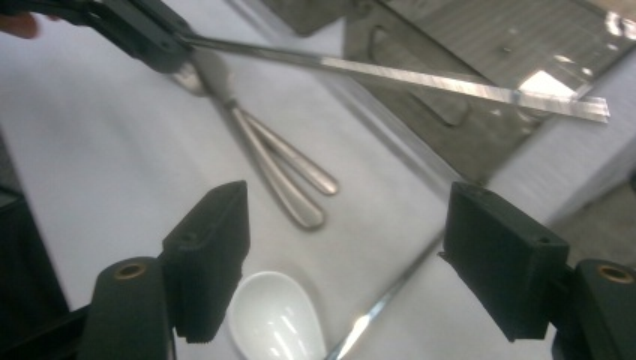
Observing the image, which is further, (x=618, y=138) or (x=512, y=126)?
(x=618, y=138)

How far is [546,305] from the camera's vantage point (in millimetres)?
70

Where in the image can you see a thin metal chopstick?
(452, 83)

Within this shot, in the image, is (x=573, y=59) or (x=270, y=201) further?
(x=573, y=59)

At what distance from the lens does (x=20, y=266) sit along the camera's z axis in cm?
24.6

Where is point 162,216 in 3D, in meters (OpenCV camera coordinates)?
(-0.101, 0.024, 0.211)

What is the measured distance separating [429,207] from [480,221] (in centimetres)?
13.9

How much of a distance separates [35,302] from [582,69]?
470 millimetres

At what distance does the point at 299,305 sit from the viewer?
0.577ft

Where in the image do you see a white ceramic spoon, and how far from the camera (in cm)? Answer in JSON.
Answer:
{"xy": [273, 321], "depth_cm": 17.4}

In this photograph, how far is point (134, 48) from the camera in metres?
0.15

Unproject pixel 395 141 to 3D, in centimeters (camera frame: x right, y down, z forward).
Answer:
(5.7, -2.8, 24.2)

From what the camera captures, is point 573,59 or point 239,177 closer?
point 239,177

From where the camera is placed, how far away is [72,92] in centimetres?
26.0

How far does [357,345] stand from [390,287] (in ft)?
0.12

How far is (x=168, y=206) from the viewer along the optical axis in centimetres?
21.5

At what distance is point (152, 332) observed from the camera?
0.05 meters

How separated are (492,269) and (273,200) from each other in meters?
0.16

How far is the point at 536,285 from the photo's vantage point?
0.07 meters
